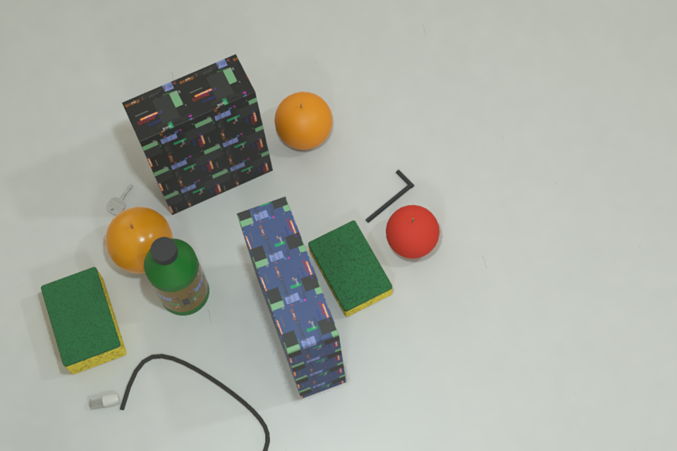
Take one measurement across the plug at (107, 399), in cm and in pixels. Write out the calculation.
Physical span ≈ 3.6 cm
Opposite edges: (90, 403), (119, 397)
Span in pixels = √((119 - 90)² + (403 - 397)²) = 30 px
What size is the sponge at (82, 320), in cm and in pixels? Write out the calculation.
Physical span ≈ 11.7 cm
Opposite edges: (68, 275), (97, 365)
Span in pixels = √((97 - 68)² + (365 - 275)²) = 95 px
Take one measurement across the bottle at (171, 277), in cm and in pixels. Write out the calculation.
Physical span ≈ 6.1 cm
Opposite edges: (153, 287), (199, 264)
Span in pixels = √((199 - 153)² + (287 - 264)²) = 51 px
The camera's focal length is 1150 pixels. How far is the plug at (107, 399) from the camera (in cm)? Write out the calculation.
Depth = focal length · physical span / span in pixels = 1150 · 3.6 / 30 = 138.0 cm
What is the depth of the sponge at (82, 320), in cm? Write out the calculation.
Depth = focal length · physical span / span in pixels = 1150 · 11.7 / 95 = 141.6 cm
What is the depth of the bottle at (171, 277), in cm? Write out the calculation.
Depth = focal length · physical span / span in pixels = 1150 · 6.1 / 51 = 137.5 cm
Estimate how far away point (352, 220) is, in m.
1.448
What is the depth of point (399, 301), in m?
1.431
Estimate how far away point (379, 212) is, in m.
1.475
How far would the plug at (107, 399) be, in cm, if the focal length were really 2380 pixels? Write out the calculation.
Depth = focal length · physical span / span in pixels = 2380 · 3.6 / 30 = 285.6 cm
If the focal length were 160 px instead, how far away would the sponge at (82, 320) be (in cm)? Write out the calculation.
Depth = focal length · physical span / span in pixels = 160 · 11.7 / 95 = 19.7 cm
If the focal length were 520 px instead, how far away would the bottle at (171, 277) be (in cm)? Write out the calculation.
Depth = focal length · physical span / span in pixels = 520 · 6.1 / 51 = 62.2 cm
